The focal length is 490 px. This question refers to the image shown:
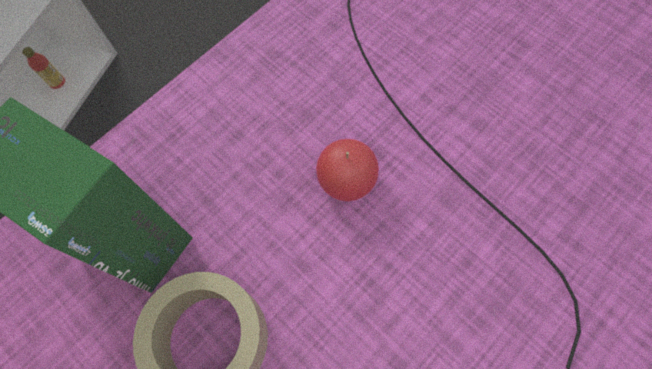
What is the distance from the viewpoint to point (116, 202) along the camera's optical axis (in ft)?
1.14

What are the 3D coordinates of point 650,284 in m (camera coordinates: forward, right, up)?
(0.457, 0.305, -0.094)

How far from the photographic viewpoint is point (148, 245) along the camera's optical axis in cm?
41.8

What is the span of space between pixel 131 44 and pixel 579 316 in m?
1.61

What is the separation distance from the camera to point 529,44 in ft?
1.85

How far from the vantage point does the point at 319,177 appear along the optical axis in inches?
18.49

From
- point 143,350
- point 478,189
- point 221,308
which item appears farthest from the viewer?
point 478,189

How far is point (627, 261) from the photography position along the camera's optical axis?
0.47 metres

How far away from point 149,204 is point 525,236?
0.35 m

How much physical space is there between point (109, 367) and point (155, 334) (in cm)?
7.2

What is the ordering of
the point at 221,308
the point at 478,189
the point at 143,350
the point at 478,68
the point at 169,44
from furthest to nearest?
the point at 169,44
the point at 478,68
the point at 478,189
the point at 221,308
the point at 143,350

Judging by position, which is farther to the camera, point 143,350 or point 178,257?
point 178,257

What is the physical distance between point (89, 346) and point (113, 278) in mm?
64

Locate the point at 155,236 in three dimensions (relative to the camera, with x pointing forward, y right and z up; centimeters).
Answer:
(42.1, -14.8, -4.5)

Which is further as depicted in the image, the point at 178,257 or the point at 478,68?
the point at 478,68

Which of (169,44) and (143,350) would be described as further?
(169,44)

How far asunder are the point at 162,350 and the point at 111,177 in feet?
0.60

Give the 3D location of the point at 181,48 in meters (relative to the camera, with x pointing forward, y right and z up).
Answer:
(1.636, -0.486, 0.460)

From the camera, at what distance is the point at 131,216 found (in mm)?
373

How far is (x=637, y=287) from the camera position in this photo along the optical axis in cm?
45.6

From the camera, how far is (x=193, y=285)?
0.42 metres

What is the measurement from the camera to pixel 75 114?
155.2 cm

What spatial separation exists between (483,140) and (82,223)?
391 millimetres
